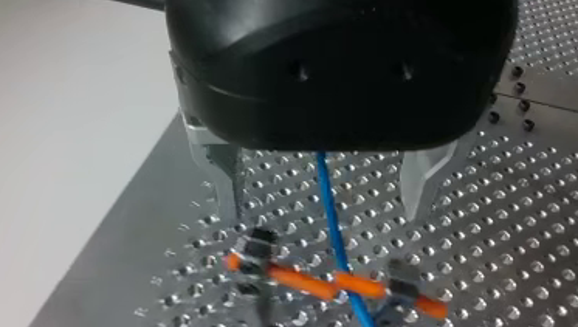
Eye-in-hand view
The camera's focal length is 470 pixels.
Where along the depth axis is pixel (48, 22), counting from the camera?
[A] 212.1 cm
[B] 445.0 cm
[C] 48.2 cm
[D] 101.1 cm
C
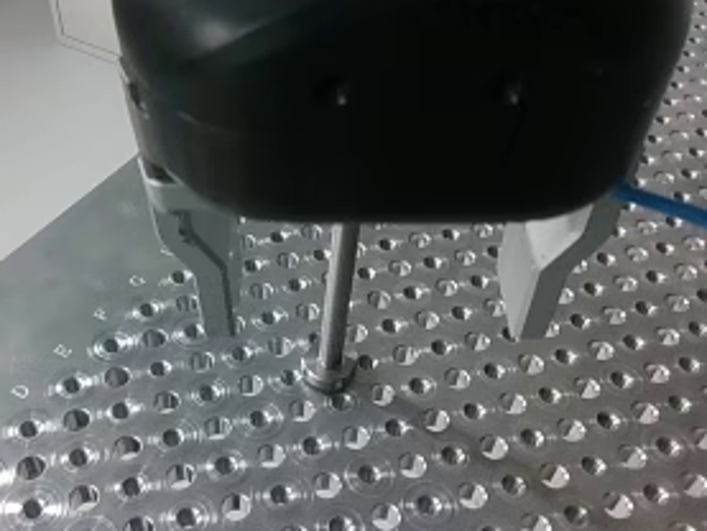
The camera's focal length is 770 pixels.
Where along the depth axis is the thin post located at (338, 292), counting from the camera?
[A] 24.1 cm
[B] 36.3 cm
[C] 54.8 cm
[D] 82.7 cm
A
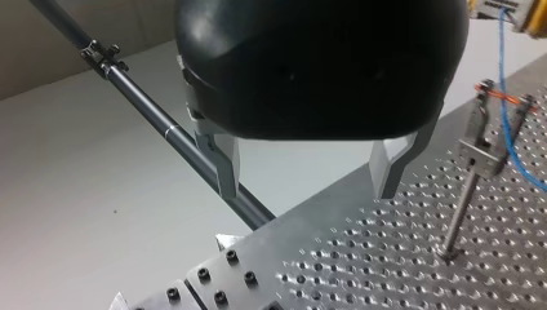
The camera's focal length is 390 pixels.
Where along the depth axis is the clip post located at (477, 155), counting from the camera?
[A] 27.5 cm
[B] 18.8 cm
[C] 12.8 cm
A
